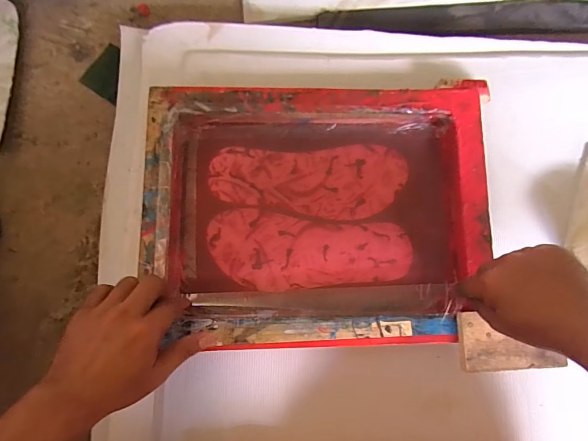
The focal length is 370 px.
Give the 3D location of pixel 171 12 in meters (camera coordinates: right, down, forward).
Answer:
(-0.189, -0.323, 0.586)

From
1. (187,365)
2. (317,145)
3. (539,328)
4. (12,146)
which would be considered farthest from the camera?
(12,146)

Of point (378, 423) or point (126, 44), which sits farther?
point (126, 44)

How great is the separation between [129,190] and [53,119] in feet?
0.600

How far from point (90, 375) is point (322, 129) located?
0.367m

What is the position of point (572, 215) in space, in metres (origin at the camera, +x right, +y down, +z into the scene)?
(0.370, -0.007, 0.472)

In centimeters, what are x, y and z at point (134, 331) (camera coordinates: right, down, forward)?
(-14.5, 10.2, 34.7)

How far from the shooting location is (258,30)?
0.515m

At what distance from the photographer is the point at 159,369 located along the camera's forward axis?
0.362 metres

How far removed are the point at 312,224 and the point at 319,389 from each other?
7.93 inches

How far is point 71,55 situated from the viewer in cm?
56.6

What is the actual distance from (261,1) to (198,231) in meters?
0.376

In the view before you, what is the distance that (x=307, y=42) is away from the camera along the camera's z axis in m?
0.515

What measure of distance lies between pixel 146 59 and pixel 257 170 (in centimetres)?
21.4

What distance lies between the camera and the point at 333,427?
44.7cm

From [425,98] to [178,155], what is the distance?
31.6 centimetres

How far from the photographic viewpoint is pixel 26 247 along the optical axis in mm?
523

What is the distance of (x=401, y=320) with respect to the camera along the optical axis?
417 millimetres

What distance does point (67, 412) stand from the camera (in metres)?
0.316

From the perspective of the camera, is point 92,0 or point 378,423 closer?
point 378,423

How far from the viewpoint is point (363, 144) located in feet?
1.579

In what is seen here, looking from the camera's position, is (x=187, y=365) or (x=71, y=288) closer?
(x=187, y=365)

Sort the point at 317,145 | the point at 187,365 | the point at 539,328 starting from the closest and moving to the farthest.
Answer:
the point at 539,328, the point at 187,365, the point at 317,145
